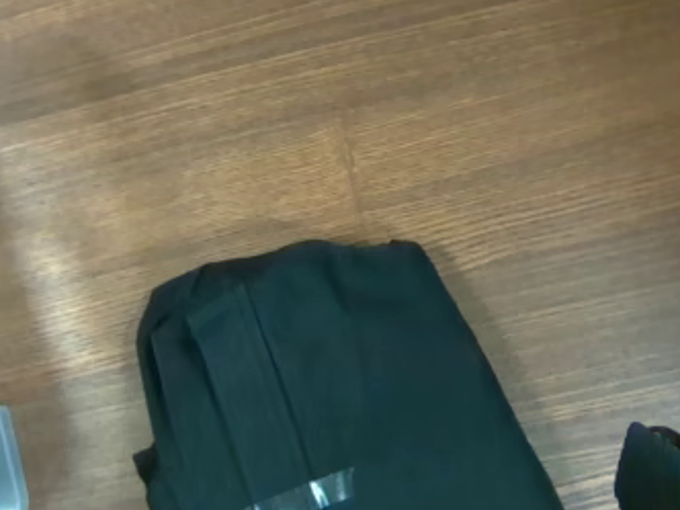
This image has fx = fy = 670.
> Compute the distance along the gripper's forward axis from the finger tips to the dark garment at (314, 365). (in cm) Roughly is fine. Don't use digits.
eighteen centimetres
